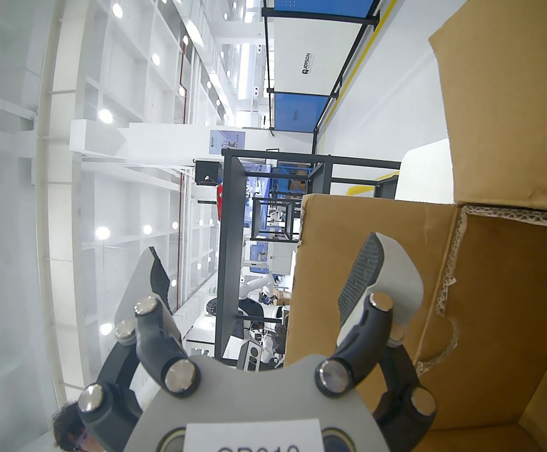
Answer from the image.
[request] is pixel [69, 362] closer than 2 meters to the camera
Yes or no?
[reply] no
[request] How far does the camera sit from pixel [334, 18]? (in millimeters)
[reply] I'd say 1824 millimeters.
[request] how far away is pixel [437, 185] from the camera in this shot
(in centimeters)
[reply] Maybe 36.0 centimeters.
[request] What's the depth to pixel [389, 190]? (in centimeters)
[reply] Somewhere near 87.9 centimeters.
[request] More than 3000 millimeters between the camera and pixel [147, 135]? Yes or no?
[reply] yes
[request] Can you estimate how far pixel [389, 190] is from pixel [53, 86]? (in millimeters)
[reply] ~5191 millimeters
